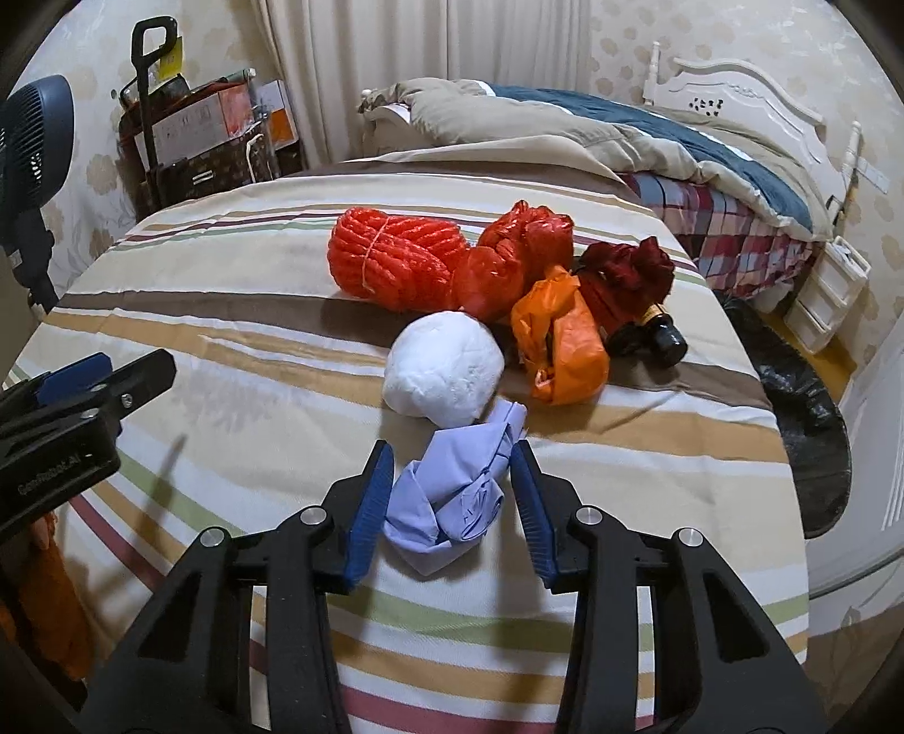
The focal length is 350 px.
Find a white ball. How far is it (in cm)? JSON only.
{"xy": [443, 377], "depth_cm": 12.6}
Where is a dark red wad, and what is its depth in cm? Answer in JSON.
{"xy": [627, 276], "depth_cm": 14.4}
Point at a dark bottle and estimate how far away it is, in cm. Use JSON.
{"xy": [657, 332], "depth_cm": 15.9}
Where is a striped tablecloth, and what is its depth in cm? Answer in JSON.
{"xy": [226, 316], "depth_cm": 19.6}
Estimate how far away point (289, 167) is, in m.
1.47
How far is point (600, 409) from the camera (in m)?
0.15
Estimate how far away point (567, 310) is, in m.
0.14
